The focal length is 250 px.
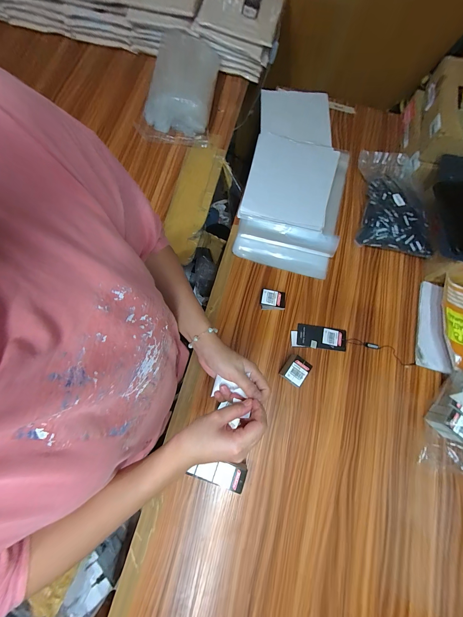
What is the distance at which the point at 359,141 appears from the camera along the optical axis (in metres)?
0.810

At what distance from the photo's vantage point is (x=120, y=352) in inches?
9.38

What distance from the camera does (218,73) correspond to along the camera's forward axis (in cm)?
78.8

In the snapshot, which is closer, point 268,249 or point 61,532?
point 61,532

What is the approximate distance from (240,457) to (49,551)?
0.740ft

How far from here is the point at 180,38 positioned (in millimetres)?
711

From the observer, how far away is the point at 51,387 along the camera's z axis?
0.184 metres

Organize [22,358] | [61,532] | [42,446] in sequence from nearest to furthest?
[22,358] < [42,446] < [61,532]

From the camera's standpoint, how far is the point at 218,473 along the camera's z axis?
436mm

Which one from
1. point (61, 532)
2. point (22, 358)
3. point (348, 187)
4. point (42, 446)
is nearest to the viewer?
point (22, 358)

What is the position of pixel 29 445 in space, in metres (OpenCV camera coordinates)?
(-0.151, 0.103, 0.185)

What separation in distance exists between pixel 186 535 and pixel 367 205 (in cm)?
81.0

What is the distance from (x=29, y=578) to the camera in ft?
0.838

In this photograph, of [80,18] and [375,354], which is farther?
[80,18]

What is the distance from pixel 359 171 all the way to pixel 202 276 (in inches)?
20.73

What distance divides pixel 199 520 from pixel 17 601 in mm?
278

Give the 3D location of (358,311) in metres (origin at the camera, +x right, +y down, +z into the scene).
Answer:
(0.354, 0.008, 0.687)

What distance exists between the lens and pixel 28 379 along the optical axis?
0.556ft

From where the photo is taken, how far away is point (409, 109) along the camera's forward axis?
702 millimetres

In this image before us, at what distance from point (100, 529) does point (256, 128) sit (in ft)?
4.492

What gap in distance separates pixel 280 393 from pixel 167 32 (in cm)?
102.9

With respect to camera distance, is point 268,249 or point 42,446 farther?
point 268,249

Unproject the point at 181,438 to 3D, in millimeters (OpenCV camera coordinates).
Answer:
(-61, 160, 303)
